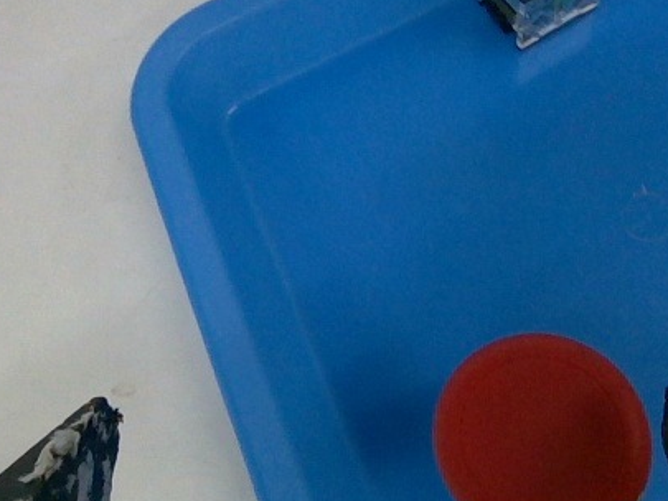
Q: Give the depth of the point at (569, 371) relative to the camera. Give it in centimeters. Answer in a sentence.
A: Relative to the camera, the point at (569, 371) sits at a depth of 11.6 centimeters.
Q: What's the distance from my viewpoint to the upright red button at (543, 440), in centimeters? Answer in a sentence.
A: In this image, the depth of the upright red button at (543, 440) is roughly 11.3 centimeters.
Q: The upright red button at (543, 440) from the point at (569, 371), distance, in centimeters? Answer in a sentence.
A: The actual distance between the upright red button at (543, 440) and the point at (569, 371) is close to 1.3 centimeters.
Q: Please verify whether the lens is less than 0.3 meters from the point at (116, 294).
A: Yes.
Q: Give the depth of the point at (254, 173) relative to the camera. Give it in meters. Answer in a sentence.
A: Measured from the camera, the point at (254, 173) is 0.235 meters away.
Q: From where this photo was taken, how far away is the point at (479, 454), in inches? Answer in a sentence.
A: From the lens, the point at (479, 454) is about 4.5 inches away.
